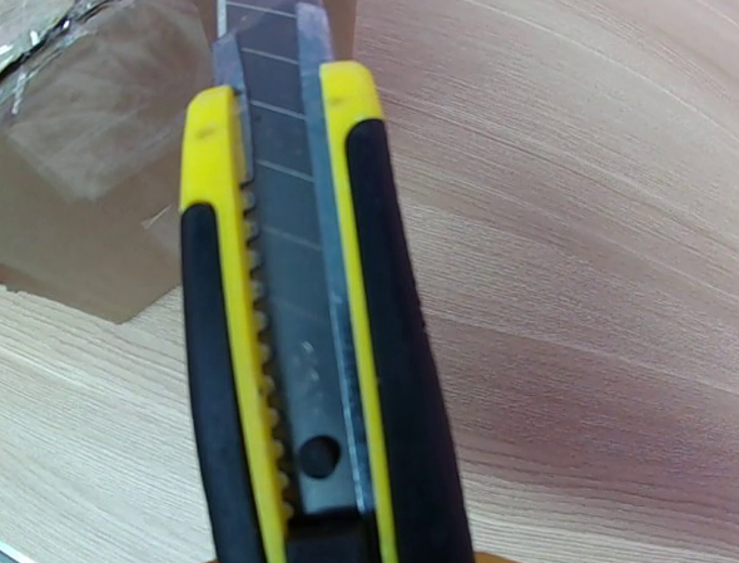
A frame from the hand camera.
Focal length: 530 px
how far away is the point at (x=118, y=241) from the camera in this shot
Give it in metres.

Roughly 0.156 m.

Which is nearest the camera out of the point at (x=436, y=302) and the point at (x=221, y=85)?

The point at (x=221, y=85).

hey which is further back, the point at (x=128, y=460) or the point at (x=125, y=256)

The point at (x=128, y=460).

How far apart, point to point, are the point at (x=125, y=256) and the point at (x=28, y=124)? Give it in metres.

Roughly 0.087 m.

How much distance separates the camera from the point at (x=28, y=124)? Give it in metres.

Roughly 0.086 m.

